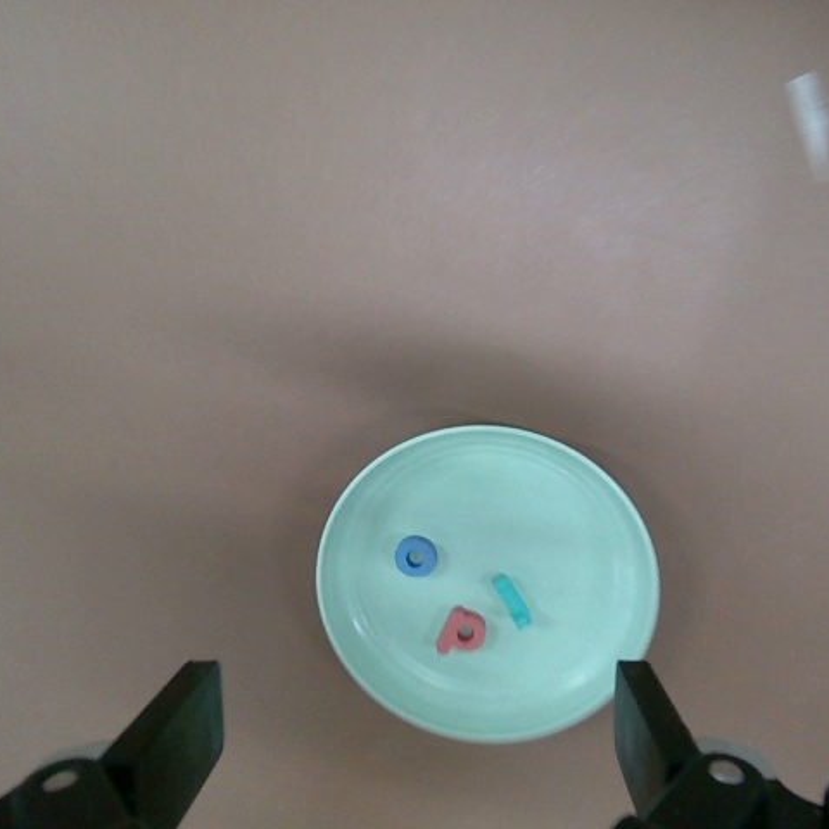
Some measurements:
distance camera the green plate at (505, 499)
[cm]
The depth is 40.0 cm.
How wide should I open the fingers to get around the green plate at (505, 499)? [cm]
About 19.9 cm across.
